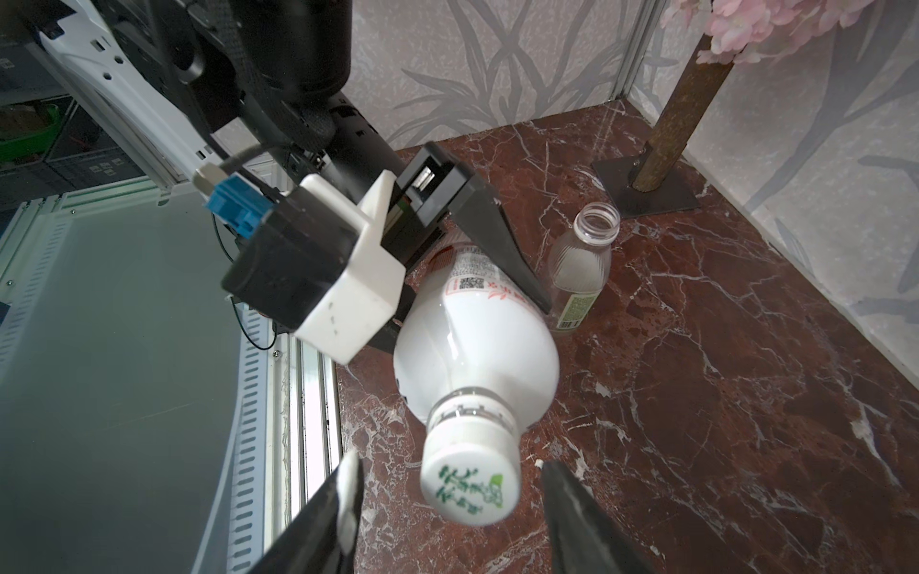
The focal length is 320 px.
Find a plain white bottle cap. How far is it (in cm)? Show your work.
Position in the image: (470, 459)
Opposite edges: (422, 460), (519, 460)
Size in pixels = 519 - 422 = 97 px
Actual size ≈ 2.7 cm
Depth = focal length * actual size / size in pixels = 320 * 2.7 / 97 = 8.9 cm
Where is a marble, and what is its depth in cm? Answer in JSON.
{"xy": [732, 419], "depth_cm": 39.3}
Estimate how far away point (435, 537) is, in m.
0.349
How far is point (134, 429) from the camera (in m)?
0.420
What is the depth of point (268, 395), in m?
0.434
